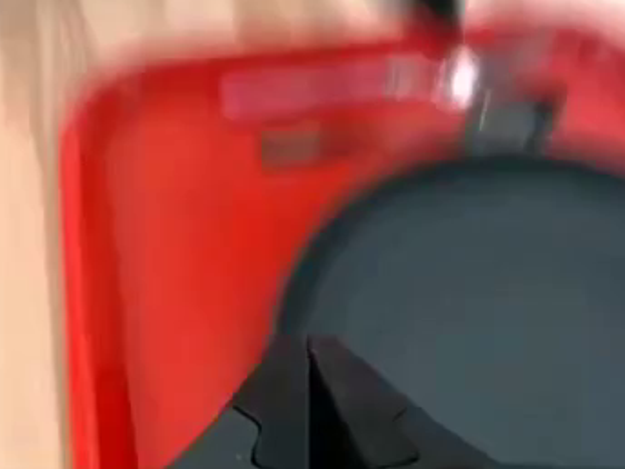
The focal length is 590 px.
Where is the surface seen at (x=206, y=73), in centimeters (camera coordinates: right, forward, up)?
(-6.3, 34.4, 9.4)

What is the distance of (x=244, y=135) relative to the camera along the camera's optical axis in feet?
1.09

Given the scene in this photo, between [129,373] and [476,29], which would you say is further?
[476,29]

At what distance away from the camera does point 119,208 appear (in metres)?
0.29

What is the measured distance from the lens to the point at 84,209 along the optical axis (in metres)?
0.28

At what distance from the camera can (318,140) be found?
1.102ft

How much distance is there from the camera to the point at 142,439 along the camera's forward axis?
0.761 feet

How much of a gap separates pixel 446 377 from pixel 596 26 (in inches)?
10.69

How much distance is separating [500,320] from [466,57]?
0.19m

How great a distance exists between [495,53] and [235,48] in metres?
0.17

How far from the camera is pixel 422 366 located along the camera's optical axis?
25.8 cm

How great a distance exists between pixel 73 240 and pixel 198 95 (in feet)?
0.40

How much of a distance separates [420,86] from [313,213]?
118 mm

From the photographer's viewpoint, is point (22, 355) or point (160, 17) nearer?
point (22, 355)

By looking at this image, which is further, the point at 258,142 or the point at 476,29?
the point at 476,29

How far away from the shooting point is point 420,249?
11.43 inches

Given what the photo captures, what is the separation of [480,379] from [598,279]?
0.273ft

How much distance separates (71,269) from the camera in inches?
10.48

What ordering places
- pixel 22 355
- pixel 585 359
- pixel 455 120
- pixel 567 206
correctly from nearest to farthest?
pixel 22 355, pixel 585 359, pixel 567 206, pixel 455 120

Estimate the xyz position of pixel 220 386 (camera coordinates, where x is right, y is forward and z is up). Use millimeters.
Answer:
(-40, 249, -65)

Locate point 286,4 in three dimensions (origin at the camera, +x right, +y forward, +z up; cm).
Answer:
(-1.9, 40.2, 15.3)

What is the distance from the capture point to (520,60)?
39.0 cm

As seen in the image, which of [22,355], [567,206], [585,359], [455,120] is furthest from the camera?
[455,120]
